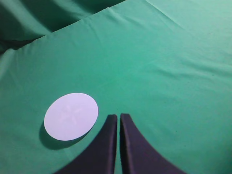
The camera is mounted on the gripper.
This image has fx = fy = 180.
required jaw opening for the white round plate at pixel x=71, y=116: 11.8 cm
